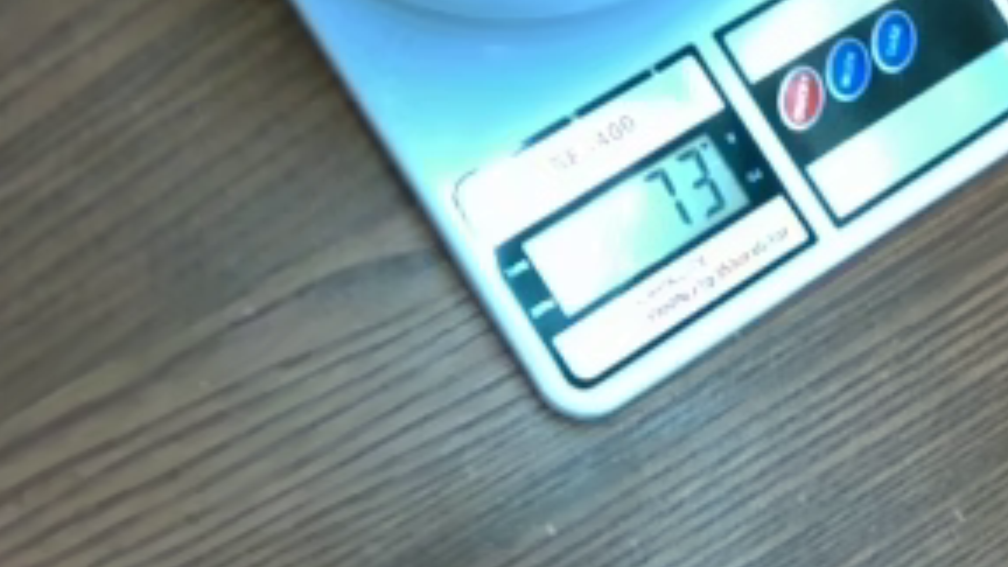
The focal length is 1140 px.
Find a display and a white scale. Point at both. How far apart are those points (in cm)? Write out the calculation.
Display: at (684, 197), depth ≈ 26.6 cm
White scale: at (673, 113), depth ≈ 26.8 cm
Difference across the image ≈ 2.0 cm
Depth difference = 26.8 - 26.6 = 0.2 cm
Total distance = sqrt(difference across the image^2 + depth difference^2) = sqrt(2.0^2 + 0.2^2) = 2.0 cm
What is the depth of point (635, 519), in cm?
26.6
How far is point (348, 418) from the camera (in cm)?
26.4
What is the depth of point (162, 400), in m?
0.261
